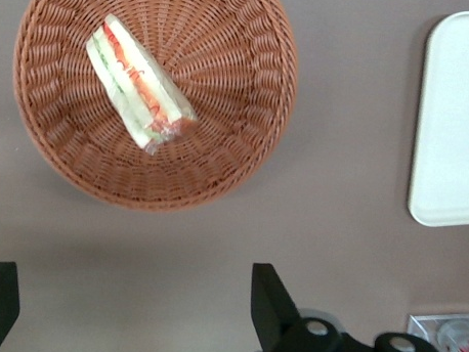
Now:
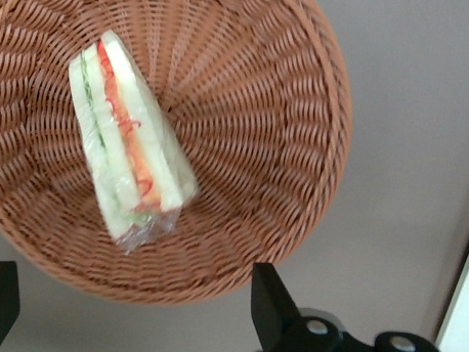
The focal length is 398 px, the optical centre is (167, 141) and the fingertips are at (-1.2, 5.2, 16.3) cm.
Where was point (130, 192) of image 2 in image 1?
[146, 114]
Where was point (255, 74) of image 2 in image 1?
[221, 24]
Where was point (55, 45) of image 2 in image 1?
[73, 34]
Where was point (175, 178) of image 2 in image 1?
[174, 102]
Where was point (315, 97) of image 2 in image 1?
[267, 31]
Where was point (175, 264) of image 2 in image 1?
[192, 178]
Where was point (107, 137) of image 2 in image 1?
[123, 86]
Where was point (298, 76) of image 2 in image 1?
[251, 18]
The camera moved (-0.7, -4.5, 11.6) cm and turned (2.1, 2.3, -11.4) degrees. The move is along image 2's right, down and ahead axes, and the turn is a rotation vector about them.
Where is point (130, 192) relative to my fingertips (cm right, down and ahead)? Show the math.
Match in image 1: (146, 114)
Lens distortion: small
With the camera's turn undone = (146, 114) rotated by (-2.1, -2.3, 11.4) degrees = (134, 123)
Parallax in y = 123 - 192 = -69 px
Pixels from centre = 123 - 141 = -18 px
Depth = (focal length * move down - pixels from centre * move ahead) / parallax = (398 * (-4.5) - (-18) * 11.6) / (-69) = (-1791 - (-208.8)) / (-69) = -1582.2 / (-69) = 22.9 cm
Right of the camera = (x - centre x) * depth / focal length = (130 - 167) * 22.9 / 398 = -2.1 cm
Down from the camera = (y - centre y) * depth / focal length = (192 - 141) * 22.9 / 398 = 2.9 cm
Offset = (right, down, depth) - fingertips = (-2.1, 2.9, 22.9) - (-1.2, 5.2, 16.3) = (-0.9, -2.3, 6.6) cm
If I closed now, would that point be between the fingertips? no
